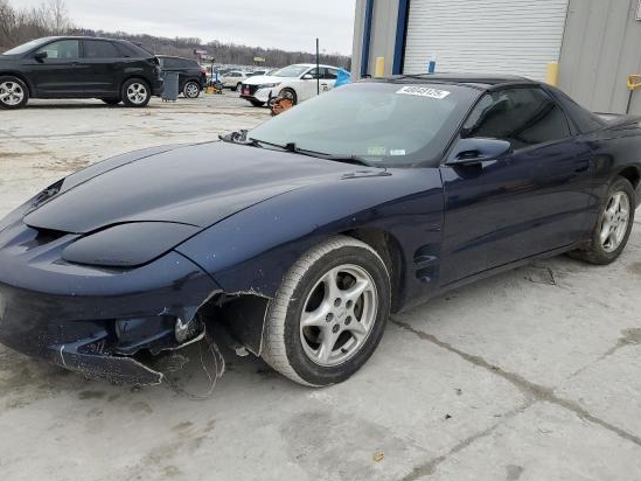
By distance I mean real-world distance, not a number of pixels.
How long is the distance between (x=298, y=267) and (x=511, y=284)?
77.4 inches

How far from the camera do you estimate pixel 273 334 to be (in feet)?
7.15

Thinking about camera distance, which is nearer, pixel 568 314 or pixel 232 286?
pixel 232 286

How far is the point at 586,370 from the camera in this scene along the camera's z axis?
2645mm

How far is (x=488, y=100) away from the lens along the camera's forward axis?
123 inches

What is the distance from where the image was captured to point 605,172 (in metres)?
3.74

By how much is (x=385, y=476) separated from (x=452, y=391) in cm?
64

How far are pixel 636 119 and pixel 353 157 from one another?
2819 mm

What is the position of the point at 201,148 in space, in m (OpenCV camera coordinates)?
(-0.65, -0.50, 3.15)

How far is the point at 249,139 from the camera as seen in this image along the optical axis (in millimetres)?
3318

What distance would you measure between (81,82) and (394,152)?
37.7ft

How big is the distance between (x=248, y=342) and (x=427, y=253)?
3.17 ft

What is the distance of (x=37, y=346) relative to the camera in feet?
6.66

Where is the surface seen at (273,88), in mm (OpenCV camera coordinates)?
(-1461, -4766, 17986)

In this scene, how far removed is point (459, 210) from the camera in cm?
277

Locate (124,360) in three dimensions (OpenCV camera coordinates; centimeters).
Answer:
(-65, 40, 193)

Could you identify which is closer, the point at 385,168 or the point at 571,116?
the point at 385,168

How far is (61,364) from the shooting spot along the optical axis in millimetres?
1997

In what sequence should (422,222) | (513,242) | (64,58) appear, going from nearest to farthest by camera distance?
(422,222) → (513,242) → (64,58)

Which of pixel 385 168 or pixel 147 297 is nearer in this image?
pixel 147 297

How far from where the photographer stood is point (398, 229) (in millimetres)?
2527

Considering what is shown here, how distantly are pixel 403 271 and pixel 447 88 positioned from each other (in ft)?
3.89

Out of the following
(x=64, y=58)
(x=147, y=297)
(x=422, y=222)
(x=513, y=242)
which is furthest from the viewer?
(x=64, y=58)
